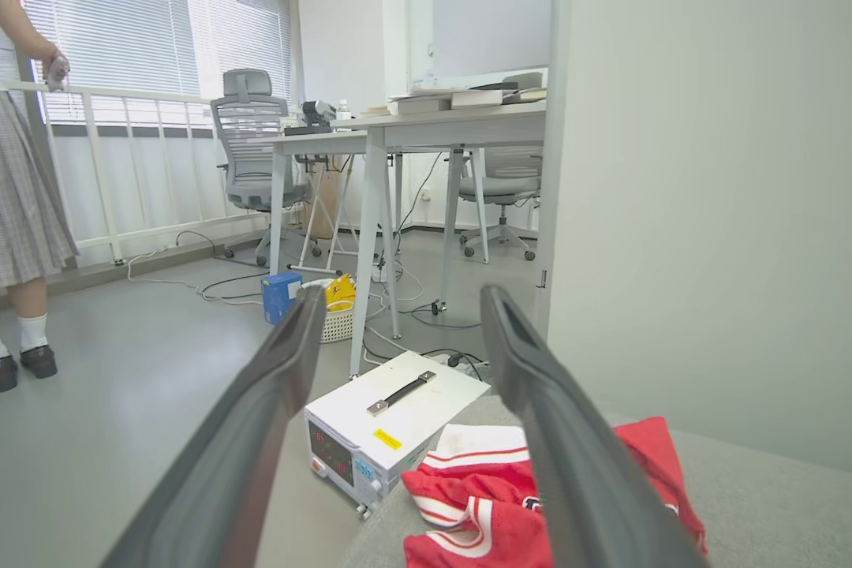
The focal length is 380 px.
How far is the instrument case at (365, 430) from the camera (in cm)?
85.9
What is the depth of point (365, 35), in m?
2.805
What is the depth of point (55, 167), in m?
2.016
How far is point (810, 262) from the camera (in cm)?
47.4
